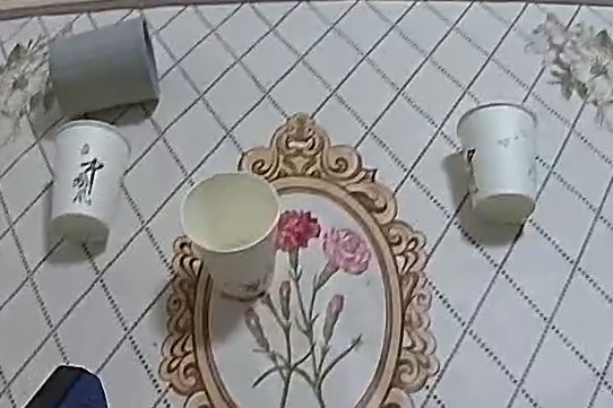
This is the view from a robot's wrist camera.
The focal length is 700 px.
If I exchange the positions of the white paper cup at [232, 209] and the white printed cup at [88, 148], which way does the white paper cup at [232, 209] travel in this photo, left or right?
left
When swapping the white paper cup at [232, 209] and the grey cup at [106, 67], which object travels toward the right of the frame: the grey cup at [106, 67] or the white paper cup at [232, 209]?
the grey cup
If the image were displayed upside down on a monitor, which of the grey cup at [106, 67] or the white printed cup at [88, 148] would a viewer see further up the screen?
the white printed cup
